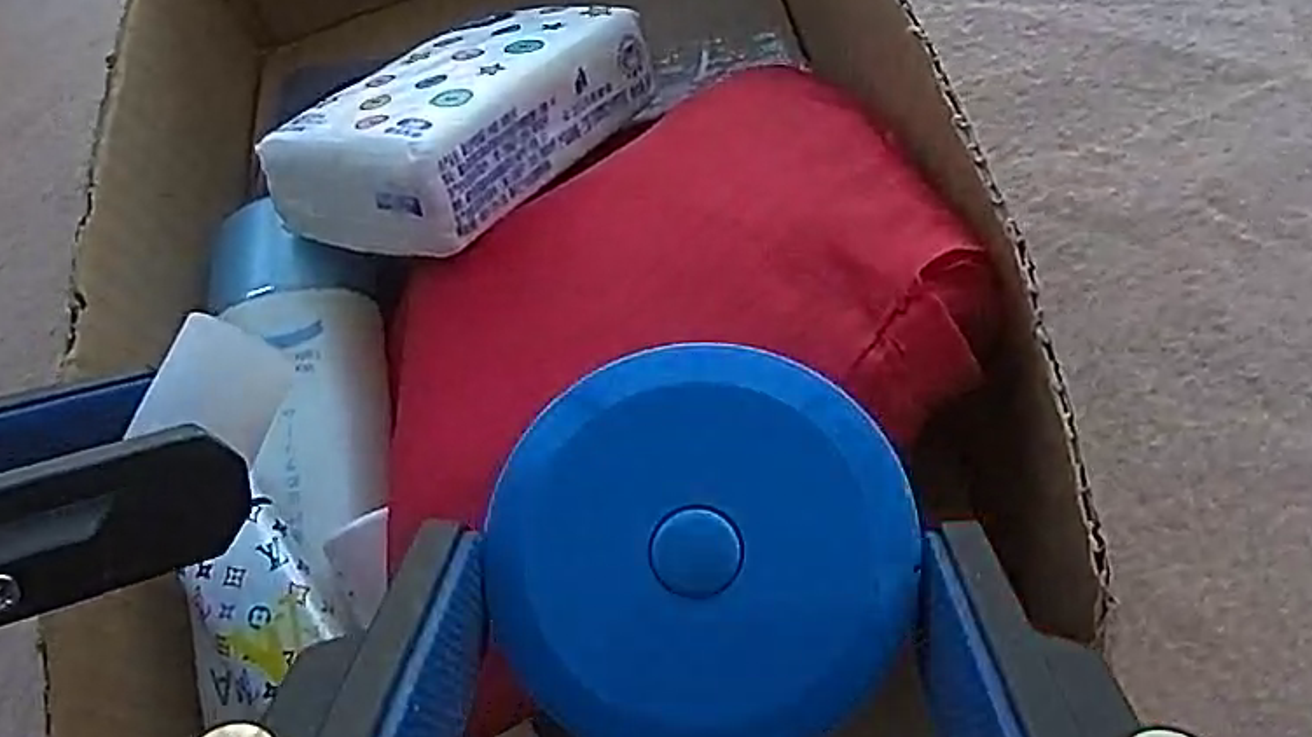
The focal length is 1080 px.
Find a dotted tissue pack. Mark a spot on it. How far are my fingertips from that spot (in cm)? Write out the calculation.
Where the fingertips would meet: pixel (704, 567), depth ≈ 12.9 cm
Dotted tissue pack: pixel (463, 142), depth ≈ 19.6 cm
Ahead = object depth - fingertip depth = 19.6 - 12.9 = 6.7 cm
Right of the fingertips ≈ -4.4 cm
Down from the fingertips ≈ -6.0 cm
Distance = sqrt(ahead^2 + right^2 + down^2) = sqrt(6.7^2 + (-4.4)^2 + (-6.0)^2) = 10.0 cm
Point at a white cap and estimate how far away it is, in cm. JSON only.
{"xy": [217, 369], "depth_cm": 14.3}
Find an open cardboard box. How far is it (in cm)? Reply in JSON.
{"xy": [103, 175], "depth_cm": 21.7}
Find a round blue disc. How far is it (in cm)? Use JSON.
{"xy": [708, 557], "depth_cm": 11.5}
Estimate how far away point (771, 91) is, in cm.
20.8
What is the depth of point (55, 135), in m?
0.328
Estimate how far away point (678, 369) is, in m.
0.123
